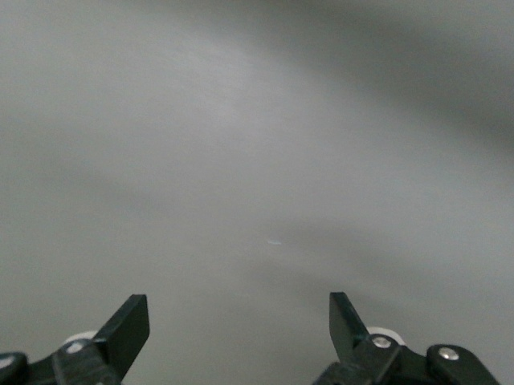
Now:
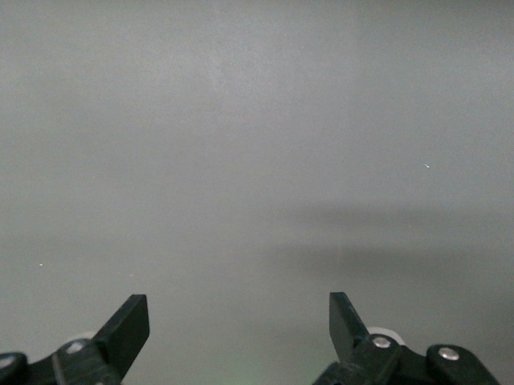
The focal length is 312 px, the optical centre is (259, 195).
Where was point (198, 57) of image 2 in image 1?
[81, 57]
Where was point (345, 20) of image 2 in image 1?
[232, 72]
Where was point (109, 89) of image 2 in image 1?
out of view
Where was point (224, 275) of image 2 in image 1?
[51, 284]
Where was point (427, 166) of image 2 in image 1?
[275, 243]
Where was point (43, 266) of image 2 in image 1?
out of view
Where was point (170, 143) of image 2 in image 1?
[32, 133]
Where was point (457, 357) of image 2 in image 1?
on the gripper
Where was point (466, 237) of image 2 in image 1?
[295, 325]
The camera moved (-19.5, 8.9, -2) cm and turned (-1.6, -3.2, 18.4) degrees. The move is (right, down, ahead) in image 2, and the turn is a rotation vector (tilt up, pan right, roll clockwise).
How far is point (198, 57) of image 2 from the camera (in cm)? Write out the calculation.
Same point in image 1: (81, 57)
Lens distortion: small
Corrected for the turn = (81, 57) rotated by (1.6, 3.2, -18.4) degrees = (67, 111)
Disparity in x = 67 - 198 = -131 px
Pixels from centre = 67 - 259 = -192 px
Depth = (focal length * move right - pixels from centre * move ahead) / disparity = (312 * (-19.5) - (-192) * (-2)) / (-131) = (-6084 - 384) / (-131) = -6468 / (-131) = 49.4 cm
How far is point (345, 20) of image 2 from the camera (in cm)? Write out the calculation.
Same point in image 1: (232, 72)
Lens distortion: small
Corrected for the turn = (232, 72) rotated by (1.6, 3.2, -18.4) degrees = (210, 75)
Disparity in x = 210 - 345 = -135 px
Pixels from centre = 210 - 259 = -49 px
Depth = (focal length * move right - pixels from centre * move ahead) / disparity = (312 * (-19.5) - (-49) * (-2)) / (-135) = (-6084 - 98) / (-135) = -6182 / (-135) = 45.8 cm
